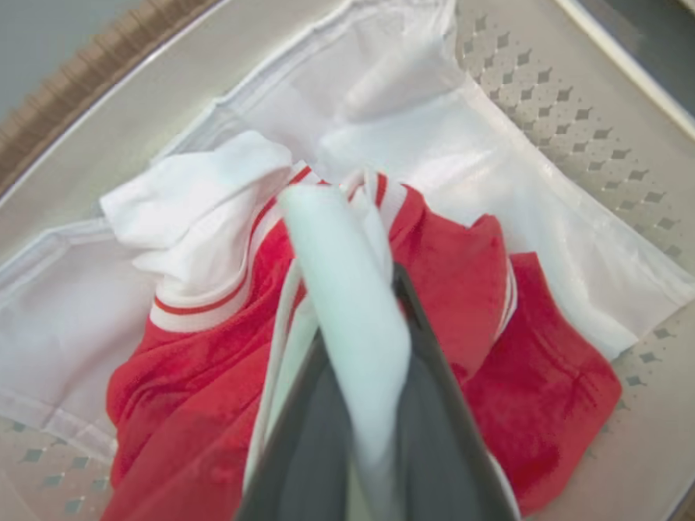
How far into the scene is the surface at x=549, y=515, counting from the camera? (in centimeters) 14.6 cm
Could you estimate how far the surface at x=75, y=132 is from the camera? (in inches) 5.0 in
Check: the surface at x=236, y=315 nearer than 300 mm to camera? yes
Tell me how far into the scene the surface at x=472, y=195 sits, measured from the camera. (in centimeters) 20.5 cm
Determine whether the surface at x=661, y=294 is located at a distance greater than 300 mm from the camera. no
